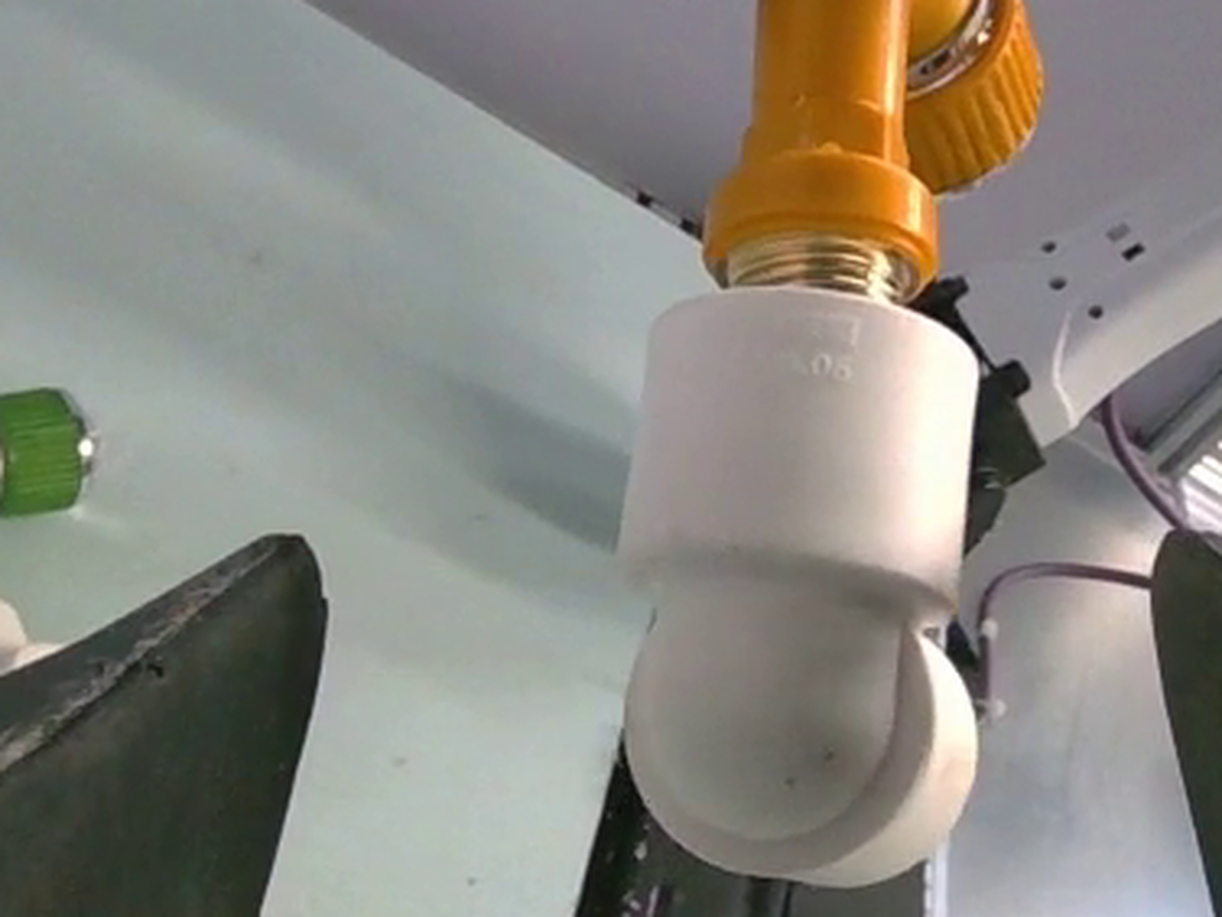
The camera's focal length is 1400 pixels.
**Question:** Tell me how long the white elbow fitting at <804, 736> is, end to end.
A: 2.3 in
B: 4.1 in
**Answer:** A: 2.3 in

**Question:** How far should the jaws open to grab the white elbow fitting at <804, 736>?
A: 1.2 in
B: 0.6 in
**Answer:** A: 1.2 in

**Question:** How far does the camera sit from the white elbow fitting at <804, 736>?
A: 5.3 in
B: 13.1 in
C: 8.3 in
D: 20.6 in
**Answer:** A: 5.3 in

